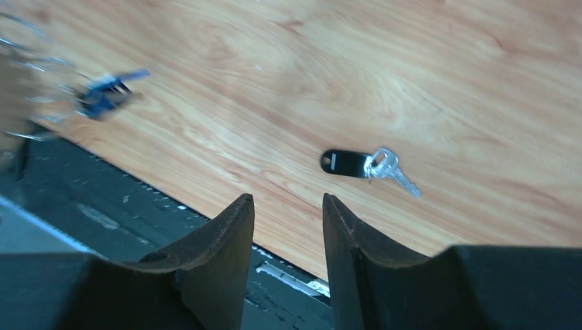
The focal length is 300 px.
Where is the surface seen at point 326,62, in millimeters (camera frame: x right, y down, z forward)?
(32, -83, 243)

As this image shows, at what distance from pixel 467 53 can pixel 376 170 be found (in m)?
0.111

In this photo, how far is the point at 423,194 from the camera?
0.823 feet

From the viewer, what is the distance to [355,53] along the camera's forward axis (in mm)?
236

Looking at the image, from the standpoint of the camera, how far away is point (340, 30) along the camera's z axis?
234 mm

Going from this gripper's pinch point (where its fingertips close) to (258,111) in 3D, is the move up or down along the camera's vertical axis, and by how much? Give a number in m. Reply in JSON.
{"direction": "up", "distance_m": 0.065}

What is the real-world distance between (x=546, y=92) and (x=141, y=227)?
1.291 feet

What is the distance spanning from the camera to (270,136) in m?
0.271

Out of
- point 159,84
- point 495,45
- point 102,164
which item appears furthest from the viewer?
point 102,164

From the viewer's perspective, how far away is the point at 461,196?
0.799 ft

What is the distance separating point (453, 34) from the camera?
216 mm

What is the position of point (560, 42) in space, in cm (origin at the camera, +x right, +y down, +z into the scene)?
(18.9, -8.4, 20.3)

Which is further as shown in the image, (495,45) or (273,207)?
(273,207)

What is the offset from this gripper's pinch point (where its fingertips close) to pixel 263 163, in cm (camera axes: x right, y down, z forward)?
(-1.8, -1.8, 13.0)

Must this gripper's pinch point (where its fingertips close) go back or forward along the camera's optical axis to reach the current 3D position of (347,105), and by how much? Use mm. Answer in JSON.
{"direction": "forward", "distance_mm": 98}

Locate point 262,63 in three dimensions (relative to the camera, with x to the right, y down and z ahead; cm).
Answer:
(-2.2, -8.7, 25.6)

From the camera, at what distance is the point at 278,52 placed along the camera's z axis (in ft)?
0.822

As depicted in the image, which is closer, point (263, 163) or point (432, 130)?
point (432, 130)

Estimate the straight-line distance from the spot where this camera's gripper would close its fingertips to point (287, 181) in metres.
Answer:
0.129

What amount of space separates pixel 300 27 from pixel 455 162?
0.168 metres

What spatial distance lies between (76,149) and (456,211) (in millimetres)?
394

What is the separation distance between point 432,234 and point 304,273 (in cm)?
12.8

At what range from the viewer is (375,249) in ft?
0.250

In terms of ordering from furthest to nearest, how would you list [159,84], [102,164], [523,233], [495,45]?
[102,164] → [159,84] → [523,233] → [495,45]

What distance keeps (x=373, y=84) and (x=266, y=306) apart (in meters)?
0.249

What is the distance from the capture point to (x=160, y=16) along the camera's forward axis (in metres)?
0.268

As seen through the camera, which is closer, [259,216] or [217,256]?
[217,256]
